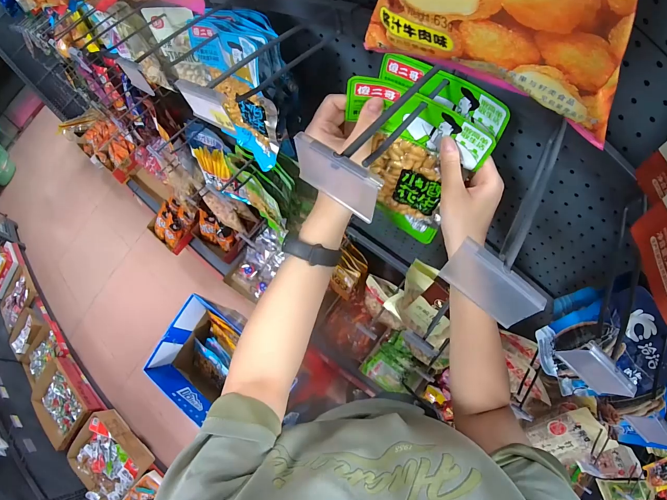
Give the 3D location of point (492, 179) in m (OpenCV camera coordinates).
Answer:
(0.147, -0.066, 0.264)

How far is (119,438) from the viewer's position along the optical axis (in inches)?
36.58

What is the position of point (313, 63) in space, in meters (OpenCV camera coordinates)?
(-0.025, -0.281, 0.424)

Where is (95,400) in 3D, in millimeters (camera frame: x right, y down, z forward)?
(-1072, 687, 1038)

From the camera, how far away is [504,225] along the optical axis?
43.0cm

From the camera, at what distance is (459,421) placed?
32.5cm

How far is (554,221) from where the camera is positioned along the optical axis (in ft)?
1.18

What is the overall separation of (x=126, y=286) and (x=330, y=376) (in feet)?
3.68

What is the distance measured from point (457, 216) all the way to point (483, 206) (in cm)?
2.7

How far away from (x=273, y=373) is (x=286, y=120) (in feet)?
1.08

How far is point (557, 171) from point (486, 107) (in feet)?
0.41

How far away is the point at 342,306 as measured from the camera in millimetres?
1138

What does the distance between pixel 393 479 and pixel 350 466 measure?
43 millimetres

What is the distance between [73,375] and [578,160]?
1811mm

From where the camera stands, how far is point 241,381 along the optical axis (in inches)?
11.65

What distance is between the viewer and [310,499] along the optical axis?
0.622 feet

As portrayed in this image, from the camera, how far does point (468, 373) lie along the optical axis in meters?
0.31

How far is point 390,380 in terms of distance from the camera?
1065 millimetres
